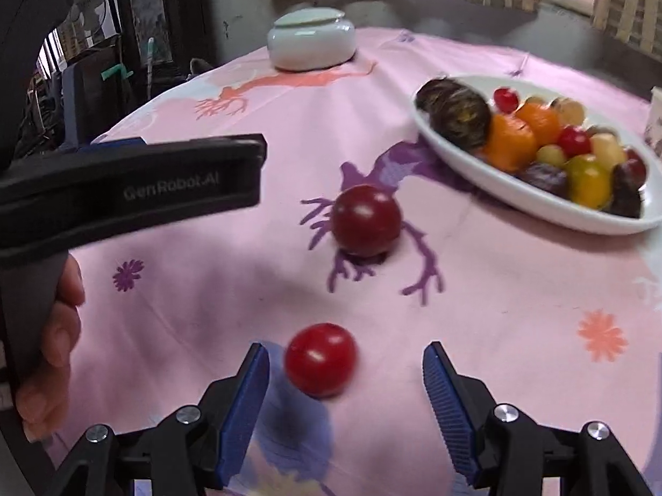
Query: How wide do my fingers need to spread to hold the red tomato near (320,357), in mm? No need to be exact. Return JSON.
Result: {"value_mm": 29}
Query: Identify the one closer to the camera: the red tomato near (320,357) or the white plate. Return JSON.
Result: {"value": "red tomato"}
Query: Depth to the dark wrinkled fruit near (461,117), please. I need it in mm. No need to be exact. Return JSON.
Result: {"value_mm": 195}
